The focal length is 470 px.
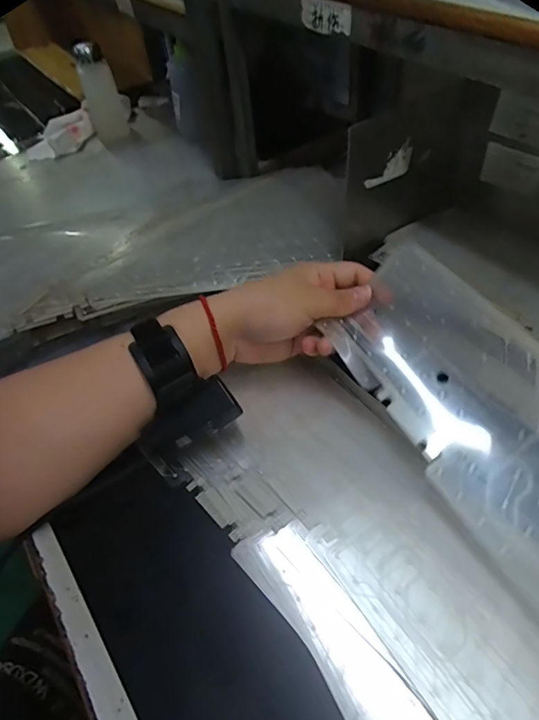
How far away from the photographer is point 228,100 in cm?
57.2

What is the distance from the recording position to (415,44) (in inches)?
12.66

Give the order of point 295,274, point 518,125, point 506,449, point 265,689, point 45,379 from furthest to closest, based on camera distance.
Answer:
point 518,125
point 295,274
point 45,379
point 506,449
point 265,689

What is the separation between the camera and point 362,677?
26.7cm

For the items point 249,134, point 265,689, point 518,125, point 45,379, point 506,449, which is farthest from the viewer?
point 249,134

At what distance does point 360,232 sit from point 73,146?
580 mm

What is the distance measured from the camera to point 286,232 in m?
0.486

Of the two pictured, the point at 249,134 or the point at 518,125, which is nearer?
the point at 518,125

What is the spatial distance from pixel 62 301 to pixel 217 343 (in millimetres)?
150

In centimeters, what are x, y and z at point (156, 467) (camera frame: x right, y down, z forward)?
(-8.5, 8.0, 35.2)

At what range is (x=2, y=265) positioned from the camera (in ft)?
1.522

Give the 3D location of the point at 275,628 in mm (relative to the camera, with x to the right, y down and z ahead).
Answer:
(4, 164, 288)

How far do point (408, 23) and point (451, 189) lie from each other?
208 mm

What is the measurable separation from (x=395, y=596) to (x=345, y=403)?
0.154 m

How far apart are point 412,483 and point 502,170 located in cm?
33.2

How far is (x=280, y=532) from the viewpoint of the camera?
1.060ft

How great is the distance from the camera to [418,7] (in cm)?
30.0

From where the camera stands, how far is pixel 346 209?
42.2cm

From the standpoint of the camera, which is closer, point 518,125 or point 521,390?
point 521,390

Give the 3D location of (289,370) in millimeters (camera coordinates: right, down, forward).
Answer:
(17, 9, 414)

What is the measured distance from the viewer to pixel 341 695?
0.865ft

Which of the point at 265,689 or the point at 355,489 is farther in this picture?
the point at 355,489

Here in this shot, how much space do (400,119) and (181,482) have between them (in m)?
0.353
